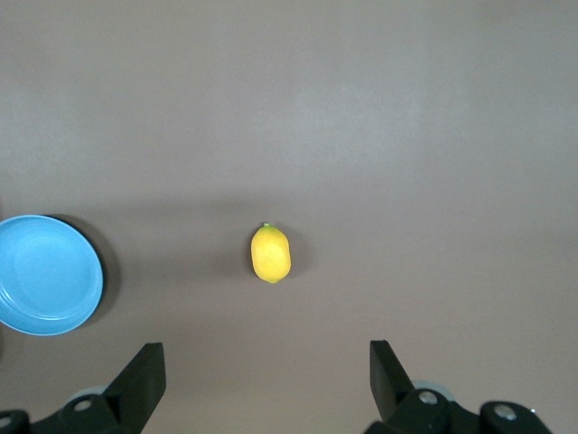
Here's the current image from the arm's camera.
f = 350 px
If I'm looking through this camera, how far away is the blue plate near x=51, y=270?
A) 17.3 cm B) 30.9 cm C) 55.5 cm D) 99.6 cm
C) 55.5 cm
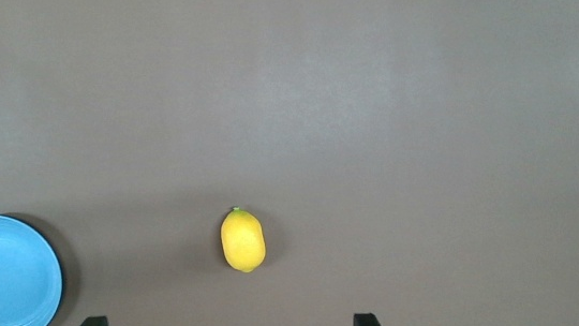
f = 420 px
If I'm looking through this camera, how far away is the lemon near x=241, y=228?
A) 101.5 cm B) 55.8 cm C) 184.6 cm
B) 55.8 cm
